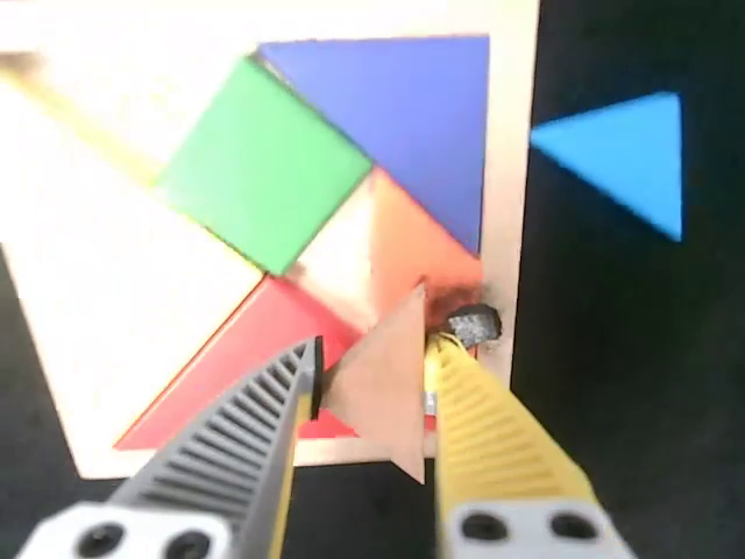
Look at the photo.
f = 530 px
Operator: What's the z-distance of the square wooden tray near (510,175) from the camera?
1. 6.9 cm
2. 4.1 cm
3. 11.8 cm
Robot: 3. 11.8 cm
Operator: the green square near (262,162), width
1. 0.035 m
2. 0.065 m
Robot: 1. 0.035 m
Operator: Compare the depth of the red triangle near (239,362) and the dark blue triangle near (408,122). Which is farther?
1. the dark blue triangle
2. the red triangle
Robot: 2. the red triangle
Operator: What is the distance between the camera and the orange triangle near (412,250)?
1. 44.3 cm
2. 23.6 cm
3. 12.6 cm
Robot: 3. 12.6 cm
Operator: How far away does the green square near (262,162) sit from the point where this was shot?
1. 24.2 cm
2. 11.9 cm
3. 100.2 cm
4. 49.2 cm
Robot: 2. 11.9 cm
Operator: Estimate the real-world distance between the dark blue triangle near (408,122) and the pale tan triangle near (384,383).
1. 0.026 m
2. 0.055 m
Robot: 2. 0.055 m
